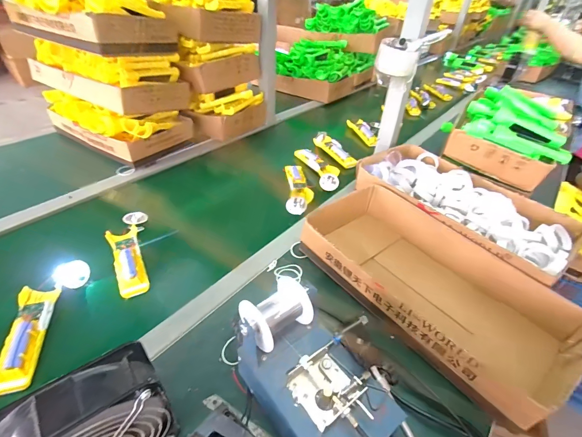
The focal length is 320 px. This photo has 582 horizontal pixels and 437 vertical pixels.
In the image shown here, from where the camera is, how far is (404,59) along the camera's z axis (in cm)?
67.3

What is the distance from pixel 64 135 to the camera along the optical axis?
104.4 cm

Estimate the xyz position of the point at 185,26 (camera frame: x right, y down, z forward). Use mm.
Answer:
(-266, -483, 811)

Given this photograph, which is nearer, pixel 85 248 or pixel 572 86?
pixel 85 248

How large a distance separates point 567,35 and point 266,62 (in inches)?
59.85

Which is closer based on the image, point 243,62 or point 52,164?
point 243,62

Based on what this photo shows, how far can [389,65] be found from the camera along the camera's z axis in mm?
687

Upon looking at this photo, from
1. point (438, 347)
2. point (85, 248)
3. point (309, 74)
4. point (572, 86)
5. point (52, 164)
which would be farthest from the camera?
point (572, 86)

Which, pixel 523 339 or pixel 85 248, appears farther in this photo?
pixel 85 248

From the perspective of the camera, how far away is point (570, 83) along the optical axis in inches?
79.43

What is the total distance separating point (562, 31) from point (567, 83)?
30.50 inches

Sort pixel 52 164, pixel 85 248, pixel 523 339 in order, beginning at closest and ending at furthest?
pixel 523 339, pixel 85 248, pixel 52 164

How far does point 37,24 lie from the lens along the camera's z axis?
0.784 metres

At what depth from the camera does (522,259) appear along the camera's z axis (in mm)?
541

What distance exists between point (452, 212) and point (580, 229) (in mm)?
226

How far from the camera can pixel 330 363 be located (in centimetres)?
38.6

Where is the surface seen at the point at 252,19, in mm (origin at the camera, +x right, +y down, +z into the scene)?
(-113, -585, 947)

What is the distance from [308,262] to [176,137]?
0.566 metres

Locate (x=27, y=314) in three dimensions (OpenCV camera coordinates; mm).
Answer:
(-393, 144, 480)

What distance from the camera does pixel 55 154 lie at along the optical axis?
1081 mm

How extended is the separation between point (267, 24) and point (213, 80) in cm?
25.1

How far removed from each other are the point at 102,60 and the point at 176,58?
7.40 inches

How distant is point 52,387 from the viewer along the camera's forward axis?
278mm
